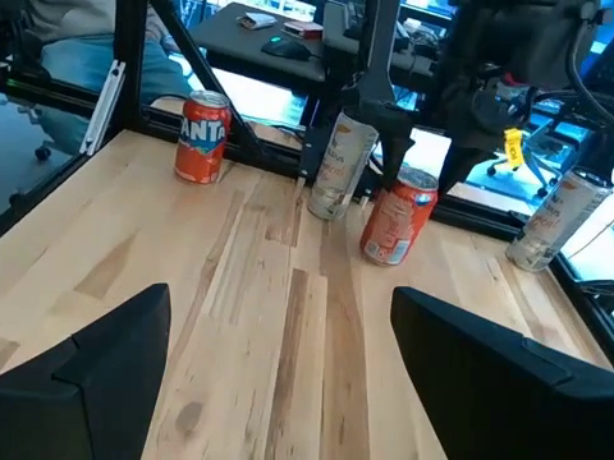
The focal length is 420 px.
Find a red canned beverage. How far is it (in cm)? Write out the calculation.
Location: (206, 120)
Edge pixels: (196, 181), (210, 90)
Span in the image = sqrt((210 - 196)^2 + (181 - 90)^2) = 92 px
Actual span: about 12.6 cm
Distance = focal length * actual span / span in the image = 420 * 12.6 / 92 = 57.5 cm
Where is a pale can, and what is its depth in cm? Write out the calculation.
Location: (581, 192)
Edge pixels: (515, 264), (595, 174)
Span in the image = sqrt((595 - 515)^2 + (264 - 174)^2) = 120 px
Actual span: about 16.2 cm
Distance = focal length * actual span / span in the image = 420 * 16.2 / 120 = 56.7 cm
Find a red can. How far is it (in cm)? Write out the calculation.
Location: (404, 203)
Edge pixels: (376, 261), (421, 170)
Span in the image = sqrt((421 - 376)^2 + (261 - 170)^2) = 102 px
Actual span: about 12.8 cm
Distance = focal length * actual span / span in the image = 420 * 12.8 / 102 = 52.7 cm
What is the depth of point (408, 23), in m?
1.10
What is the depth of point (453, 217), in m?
0.69
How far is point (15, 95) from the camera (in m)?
0.71
